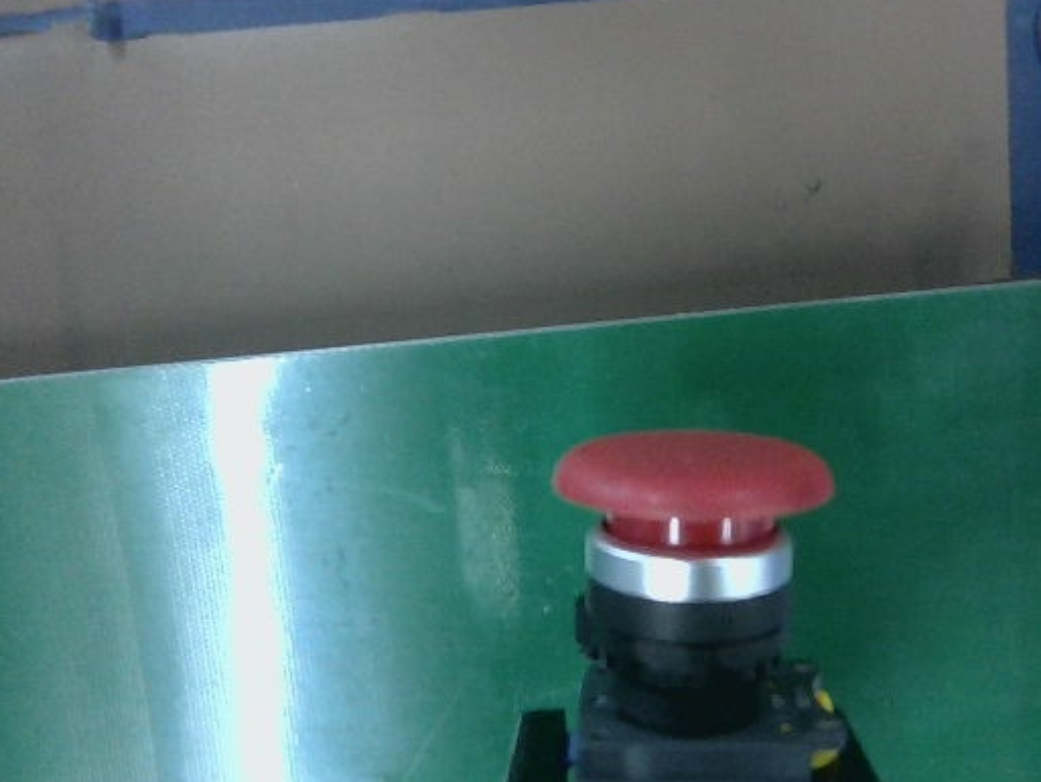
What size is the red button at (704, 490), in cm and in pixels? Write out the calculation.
Real size ≈ 4.3 cm
Opposite edges: (557, 490), (833, 490)
Apparent size = 833 - 557 = 276 px
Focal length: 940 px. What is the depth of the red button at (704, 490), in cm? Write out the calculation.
Distance = focal length · real size / apparent size = 940 · 4.3 / 276 = 14.6 cm
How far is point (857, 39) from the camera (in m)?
0.24
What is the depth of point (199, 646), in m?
0.19
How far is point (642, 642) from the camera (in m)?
0.14
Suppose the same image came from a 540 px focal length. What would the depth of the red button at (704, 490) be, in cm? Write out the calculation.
Distance = focal length · real size / apparent size = 540 · 4.3 / 276 = 8.4 cm
